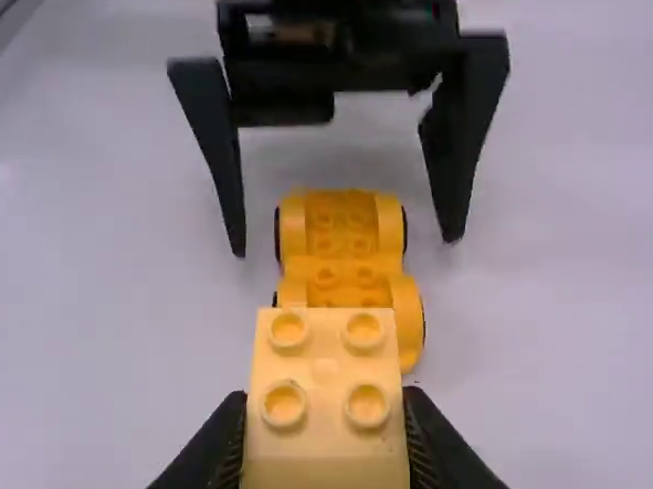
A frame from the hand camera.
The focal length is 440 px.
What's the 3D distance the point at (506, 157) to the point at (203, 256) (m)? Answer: Approx. 0.190 m.
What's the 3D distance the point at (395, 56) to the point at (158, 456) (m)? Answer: Approx. 0.181 m.
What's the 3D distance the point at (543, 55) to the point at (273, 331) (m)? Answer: Approx. 0.356 m.
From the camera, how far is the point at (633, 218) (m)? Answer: Approx. 0.237 m.
